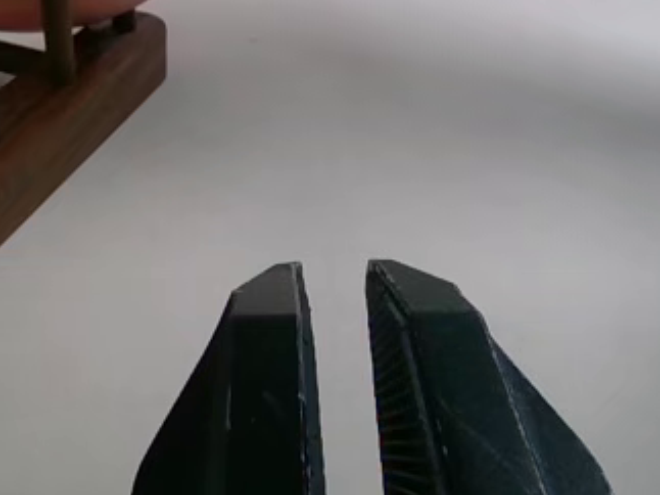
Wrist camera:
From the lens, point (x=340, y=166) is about 24.0 cm away.
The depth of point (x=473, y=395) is 7.3 cm.
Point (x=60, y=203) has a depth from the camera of 20.9 cm.
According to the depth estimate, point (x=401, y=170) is 24.3 cm from the camera.
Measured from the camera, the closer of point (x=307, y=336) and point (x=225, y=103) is point (x=307, y=336).
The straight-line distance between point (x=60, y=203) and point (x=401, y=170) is 9.9 cm.
